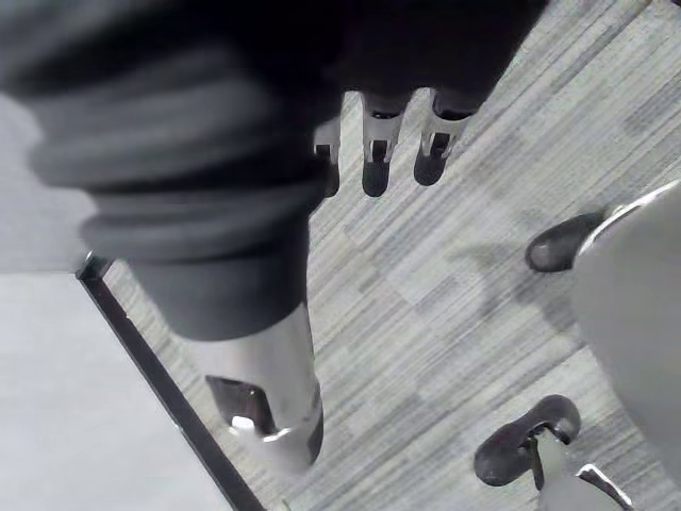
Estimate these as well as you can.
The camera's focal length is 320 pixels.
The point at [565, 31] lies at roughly 0.521 meters from the camera.
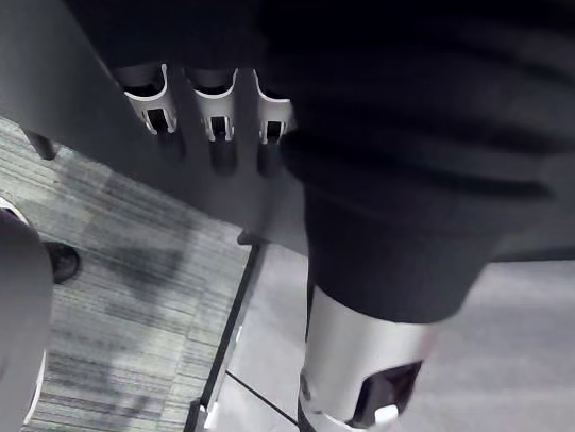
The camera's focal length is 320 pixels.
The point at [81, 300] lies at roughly 0.570 meters from the camera.
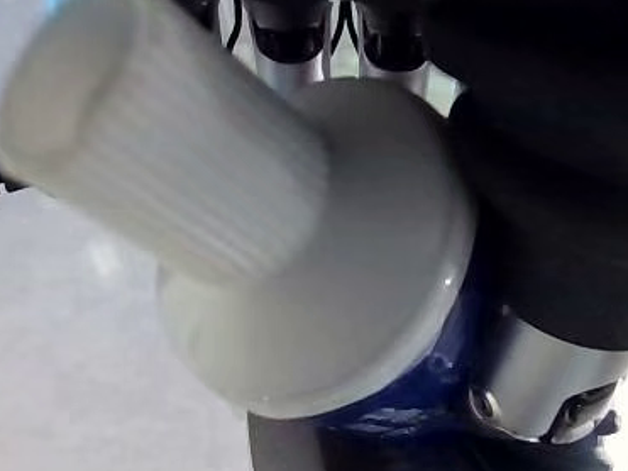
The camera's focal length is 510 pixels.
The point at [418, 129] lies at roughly 0.077 meters from the camera.
